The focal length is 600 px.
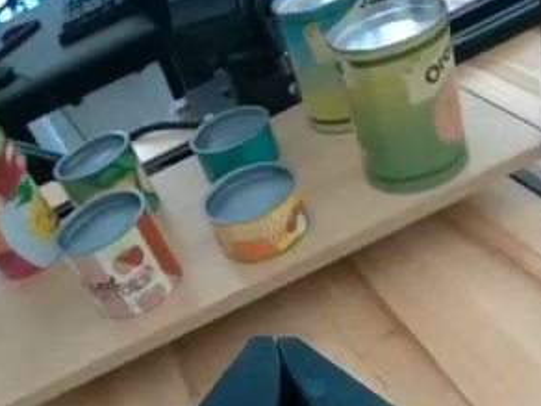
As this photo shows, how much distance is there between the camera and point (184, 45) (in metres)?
0.53

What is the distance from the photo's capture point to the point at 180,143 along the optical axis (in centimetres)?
65.1

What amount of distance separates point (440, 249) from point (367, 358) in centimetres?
9.8

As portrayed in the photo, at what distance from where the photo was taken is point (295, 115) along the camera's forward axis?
53.4 cm

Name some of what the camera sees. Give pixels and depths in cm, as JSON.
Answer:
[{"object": "pale wood shelf", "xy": [415, 214], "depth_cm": 38.6}, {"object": "red-and-white can", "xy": [121, 253], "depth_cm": 35.9}]

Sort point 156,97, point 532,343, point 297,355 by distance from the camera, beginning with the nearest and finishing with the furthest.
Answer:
point 297,355 → point 532,343 → point 156,97

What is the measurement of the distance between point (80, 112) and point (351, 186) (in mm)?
625

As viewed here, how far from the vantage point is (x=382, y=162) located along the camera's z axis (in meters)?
0.39

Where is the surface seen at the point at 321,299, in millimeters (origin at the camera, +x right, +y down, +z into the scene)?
(34, 65, 403)

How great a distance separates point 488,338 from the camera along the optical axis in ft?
1.10

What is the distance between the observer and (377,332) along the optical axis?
364 mm

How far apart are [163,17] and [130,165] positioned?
529 mm

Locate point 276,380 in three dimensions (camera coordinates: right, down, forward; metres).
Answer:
(0.001, 0.025, 0.083)

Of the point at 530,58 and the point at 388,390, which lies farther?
the point at 530,58

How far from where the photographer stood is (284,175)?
1.292 ft

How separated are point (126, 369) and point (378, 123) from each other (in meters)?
0.23

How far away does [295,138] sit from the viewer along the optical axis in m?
0.50

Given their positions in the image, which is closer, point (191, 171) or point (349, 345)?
point (349, 345)
